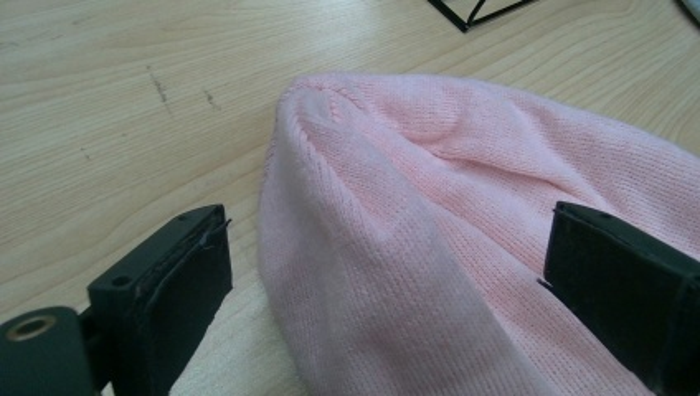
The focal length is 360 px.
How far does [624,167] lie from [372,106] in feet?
0.389

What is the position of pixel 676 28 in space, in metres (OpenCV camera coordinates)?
(0.226, -0.117, 0.246)

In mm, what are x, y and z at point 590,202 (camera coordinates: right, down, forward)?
(113, 2, 166)

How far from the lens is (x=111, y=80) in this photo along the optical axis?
0.189 m

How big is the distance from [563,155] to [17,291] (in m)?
0.238

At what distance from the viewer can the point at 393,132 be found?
162mm

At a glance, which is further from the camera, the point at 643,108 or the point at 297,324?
the point at 643,108

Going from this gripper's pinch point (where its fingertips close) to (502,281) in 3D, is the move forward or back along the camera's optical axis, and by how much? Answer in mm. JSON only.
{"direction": "forward", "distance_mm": 21}

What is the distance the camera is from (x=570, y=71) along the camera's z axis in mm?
218

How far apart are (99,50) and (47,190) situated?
8.9cm

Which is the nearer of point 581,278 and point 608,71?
point 581,278

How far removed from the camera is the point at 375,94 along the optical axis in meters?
0.159

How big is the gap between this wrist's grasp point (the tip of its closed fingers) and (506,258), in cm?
6.0

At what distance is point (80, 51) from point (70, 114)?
0.148ft

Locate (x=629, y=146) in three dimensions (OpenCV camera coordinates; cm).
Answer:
(12.6, -2.3, 15.9)

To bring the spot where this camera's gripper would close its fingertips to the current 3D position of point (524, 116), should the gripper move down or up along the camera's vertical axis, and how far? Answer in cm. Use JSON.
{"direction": "up", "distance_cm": 4.5}

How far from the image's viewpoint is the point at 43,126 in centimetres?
17.2

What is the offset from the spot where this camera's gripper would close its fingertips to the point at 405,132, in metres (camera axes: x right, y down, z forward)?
(0.015, -0.036, 0.052)

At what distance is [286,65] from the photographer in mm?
203

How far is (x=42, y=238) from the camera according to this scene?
0.147m

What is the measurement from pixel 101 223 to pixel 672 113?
307mm

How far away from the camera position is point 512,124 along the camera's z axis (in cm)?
16.3

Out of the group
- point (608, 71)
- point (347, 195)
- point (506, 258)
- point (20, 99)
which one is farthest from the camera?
point (608, 71)

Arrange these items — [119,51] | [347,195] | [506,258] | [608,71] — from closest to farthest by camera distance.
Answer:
[347,195] → [506,258] → [119,51] → [608,71]

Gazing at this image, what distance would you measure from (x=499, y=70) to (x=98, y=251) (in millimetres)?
228

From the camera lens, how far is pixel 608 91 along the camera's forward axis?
0.697 ft
